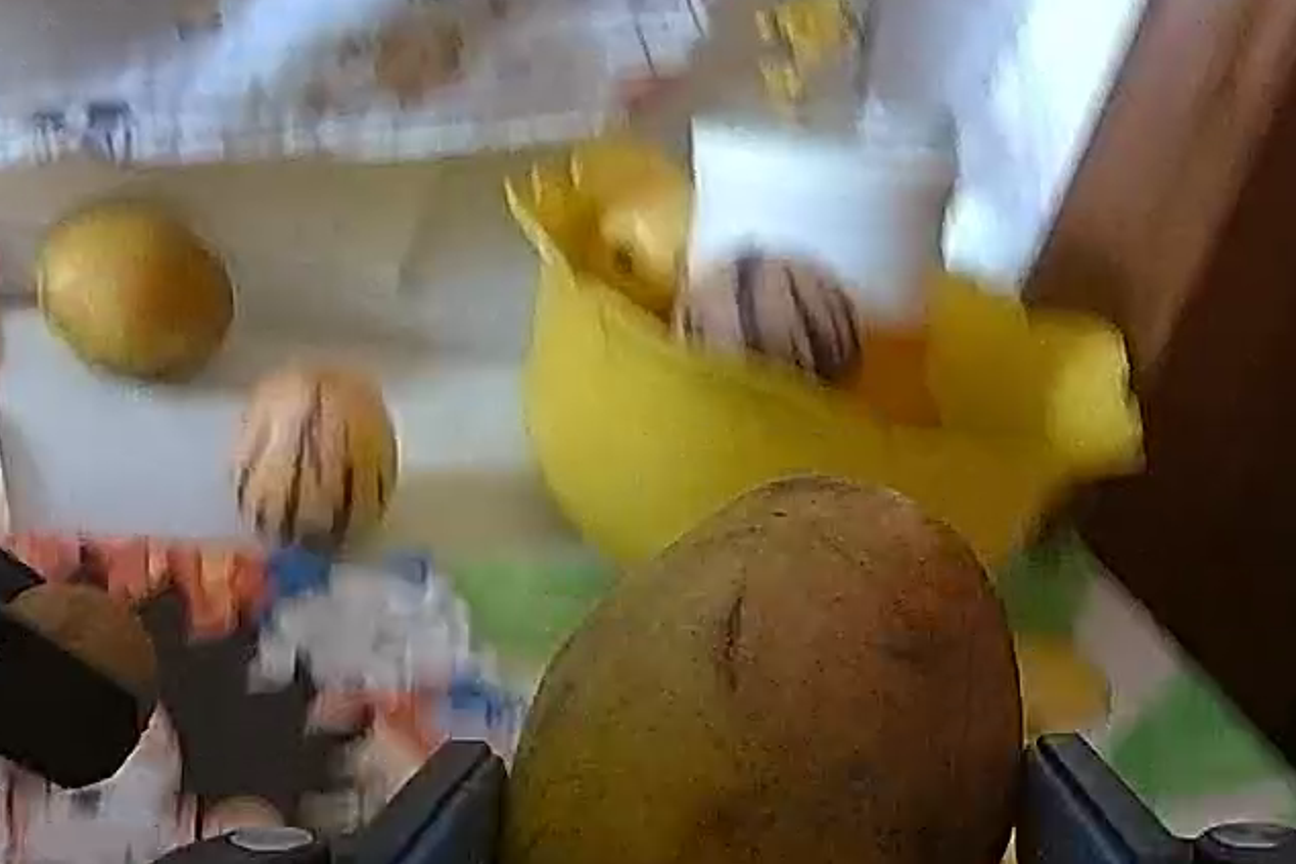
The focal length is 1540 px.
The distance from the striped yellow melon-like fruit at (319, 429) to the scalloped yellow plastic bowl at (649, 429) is 0.093 m.
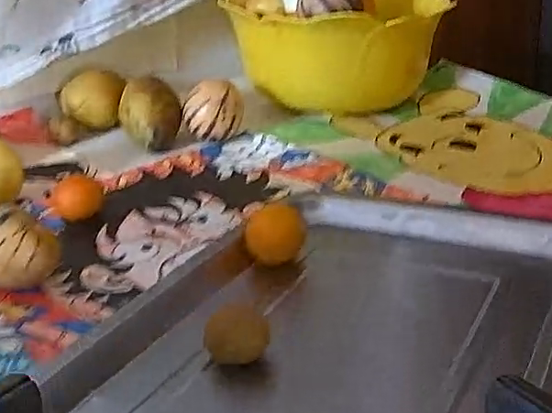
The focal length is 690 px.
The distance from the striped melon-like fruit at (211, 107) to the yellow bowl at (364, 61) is 0.129 m.
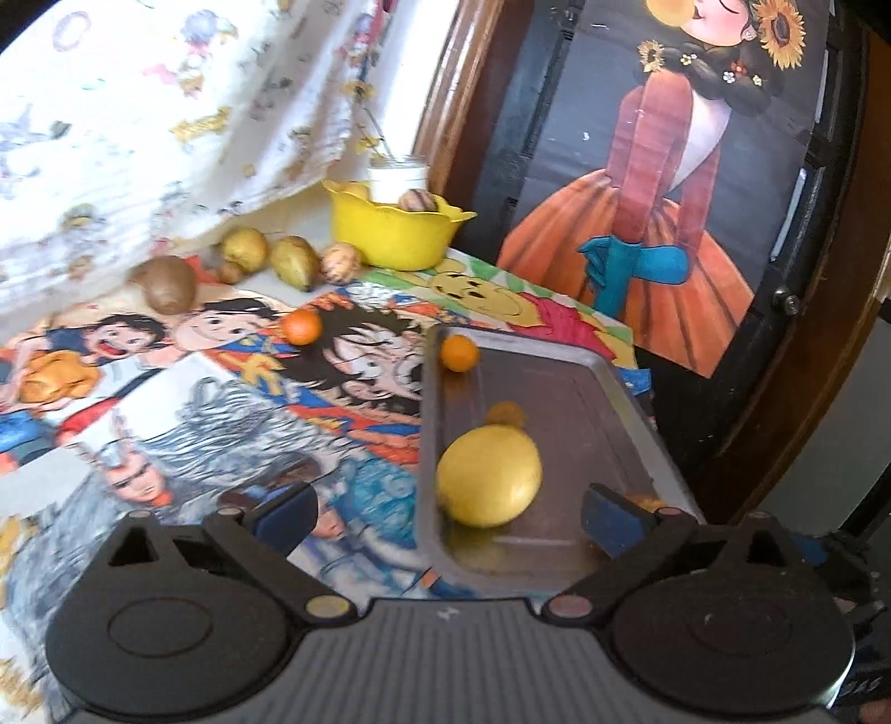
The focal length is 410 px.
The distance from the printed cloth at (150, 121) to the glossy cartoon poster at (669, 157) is 0.889 m.
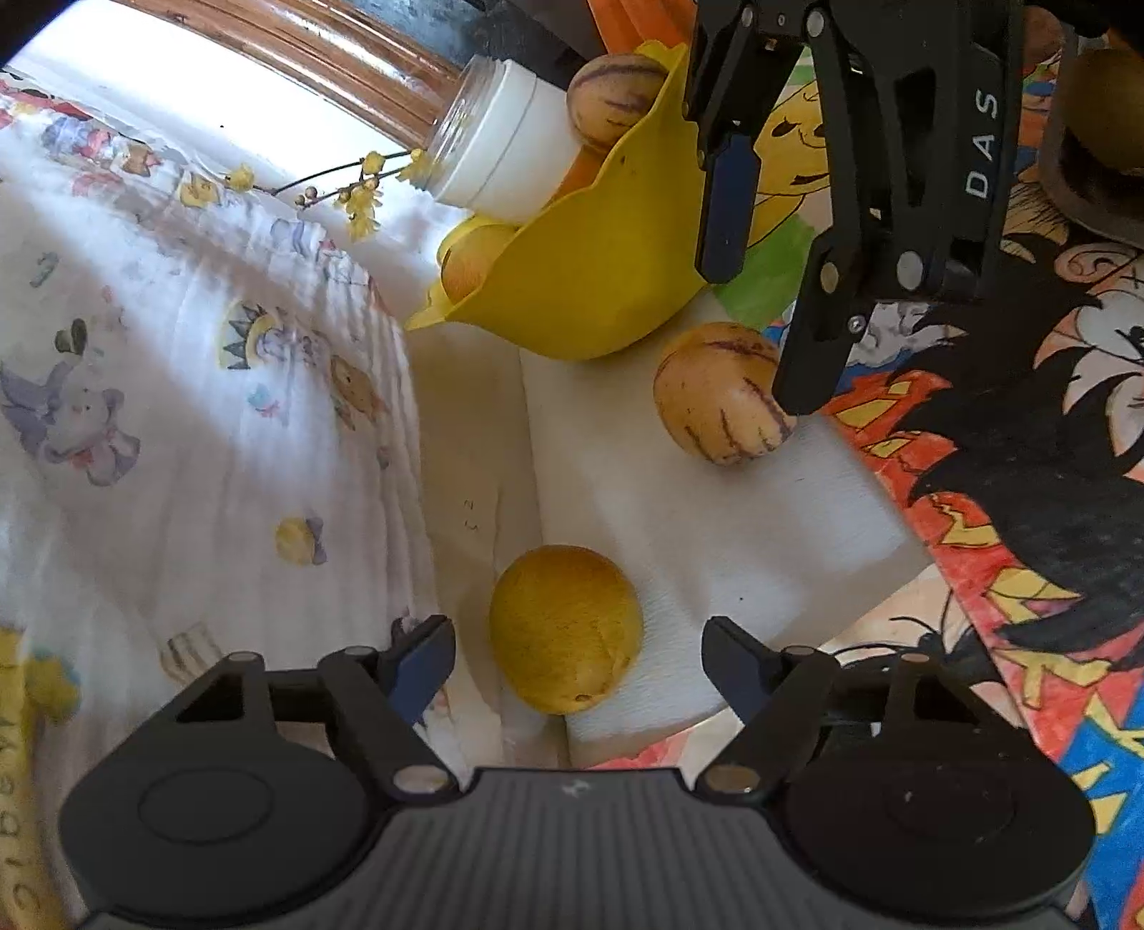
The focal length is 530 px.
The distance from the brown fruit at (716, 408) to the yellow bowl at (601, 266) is 0.091 m.
